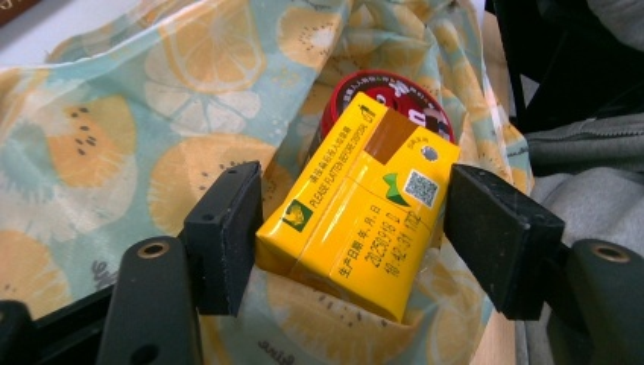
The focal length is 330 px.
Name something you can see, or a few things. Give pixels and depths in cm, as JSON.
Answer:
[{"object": "round red tin", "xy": [380, 87], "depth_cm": 16.6}, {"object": "yellow carton", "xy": [357, 206], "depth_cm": 8.9}]

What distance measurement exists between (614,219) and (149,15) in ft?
1.152

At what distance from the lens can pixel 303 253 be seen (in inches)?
3.13

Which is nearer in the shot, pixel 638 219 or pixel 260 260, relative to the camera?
pixel 260 260

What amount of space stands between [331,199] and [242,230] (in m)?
0.026

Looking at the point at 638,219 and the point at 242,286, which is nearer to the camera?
the point at 242,286

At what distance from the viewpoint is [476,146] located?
191 millimetres

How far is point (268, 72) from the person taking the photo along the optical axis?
0.128 metres

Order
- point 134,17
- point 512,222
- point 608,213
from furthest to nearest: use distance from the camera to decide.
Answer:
point 608,213, point 134,17, point 512,222

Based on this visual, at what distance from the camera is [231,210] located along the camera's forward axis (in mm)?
66

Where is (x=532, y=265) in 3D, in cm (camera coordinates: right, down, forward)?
(4.2, 1.6, 6.5)

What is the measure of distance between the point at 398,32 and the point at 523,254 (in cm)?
18.3

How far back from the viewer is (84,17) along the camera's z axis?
235mm

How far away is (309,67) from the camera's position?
13.5cm

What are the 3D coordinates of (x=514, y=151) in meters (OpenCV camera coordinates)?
(0.128, -0.021, 0.219)

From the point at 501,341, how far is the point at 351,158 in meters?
0.198

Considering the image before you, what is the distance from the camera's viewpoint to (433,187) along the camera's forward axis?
0.295 ft

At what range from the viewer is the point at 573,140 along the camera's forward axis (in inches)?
13.13
